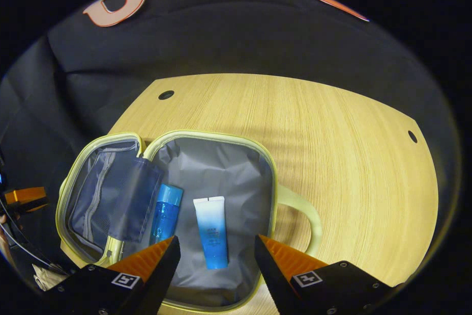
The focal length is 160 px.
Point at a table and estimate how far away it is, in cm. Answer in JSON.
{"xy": [345, 150], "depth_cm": 26.5}
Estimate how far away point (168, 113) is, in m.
0.420
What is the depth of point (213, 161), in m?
0.283
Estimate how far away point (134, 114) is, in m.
0.463
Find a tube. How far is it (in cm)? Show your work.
Pixel: (211, 231)
Edges: (199, 234), (226, 231)
Span in the image = sqrt((226 - 199)^2 + (234 - 231)^2) = 27 px
Real span: about 3.8 cm
Distance from the camera = focal length * real span / span in the image = 160 * 3.8 / 27 = 22.5 cm
